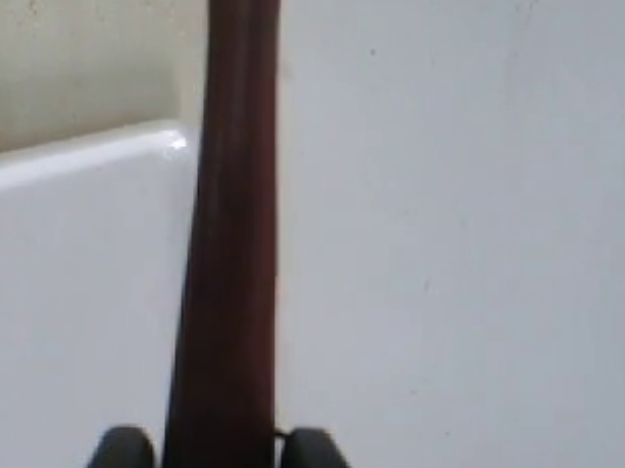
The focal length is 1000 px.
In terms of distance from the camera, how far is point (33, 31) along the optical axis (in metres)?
0.424

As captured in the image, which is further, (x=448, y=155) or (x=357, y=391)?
(x=357, y=391)

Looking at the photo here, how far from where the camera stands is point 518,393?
62.9 centimetres

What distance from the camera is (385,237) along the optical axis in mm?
635

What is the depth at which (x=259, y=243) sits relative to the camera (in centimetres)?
11.0

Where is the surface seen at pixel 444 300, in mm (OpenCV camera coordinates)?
(81, 41, 631)

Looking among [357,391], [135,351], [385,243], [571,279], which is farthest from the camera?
[357,391]

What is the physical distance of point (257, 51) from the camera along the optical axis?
0.365ft

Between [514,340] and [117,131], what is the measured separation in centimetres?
27.9

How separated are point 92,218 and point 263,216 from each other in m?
0.384

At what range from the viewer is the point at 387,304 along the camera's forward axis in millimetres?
652

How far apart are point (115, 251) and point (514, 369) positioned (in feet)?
0.862

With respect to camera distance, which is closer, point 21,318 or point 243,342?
point 243,342

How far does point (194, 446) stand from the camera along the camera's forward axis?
10.6cm

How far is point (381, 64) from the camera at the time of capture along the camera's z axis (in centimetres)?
59.7

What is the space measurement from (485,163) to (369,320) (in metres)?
0.137

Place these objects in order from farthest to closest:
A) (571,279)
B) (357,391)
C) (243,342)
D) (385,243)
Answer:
1. (357,391)
2. (385,243)
3. (571,279)
4. (243,342)

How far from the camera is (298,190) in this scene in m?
0.654

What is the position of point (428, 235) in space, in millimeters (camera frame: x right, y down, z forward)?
(70, 1, 621)

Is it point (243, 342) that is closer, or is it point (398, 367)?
point (243, 342)

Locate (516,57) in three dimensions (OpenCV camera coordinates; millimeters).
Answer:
(110, -96, 559)

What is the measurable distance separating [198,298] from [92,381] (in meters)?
0.415

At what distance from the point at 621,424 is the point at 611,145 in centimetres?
16.6
